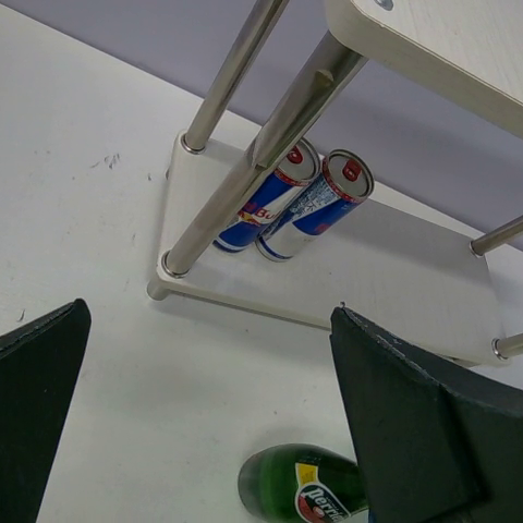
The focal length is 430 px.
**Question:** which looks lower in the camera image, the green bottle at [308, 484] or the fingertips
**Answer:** the green bottle at [308, 484]

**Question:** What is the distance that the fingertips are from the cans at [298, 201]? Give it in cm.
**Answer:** 27.3 centimetres

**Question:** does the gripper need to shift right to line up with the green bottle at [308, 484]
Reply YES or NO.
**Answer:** YES

